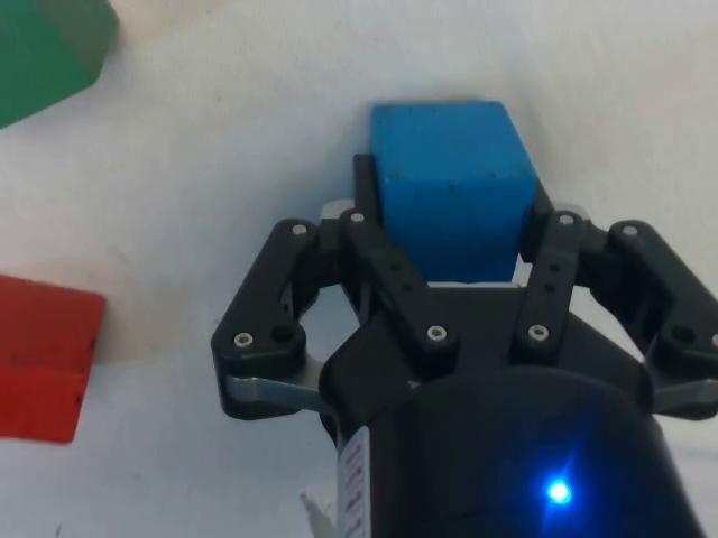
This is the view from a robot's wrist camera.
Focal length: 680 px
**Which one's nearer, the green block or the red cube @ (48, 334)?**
The green block.

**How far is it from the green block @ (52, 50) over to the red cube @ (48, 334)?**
134 mm.

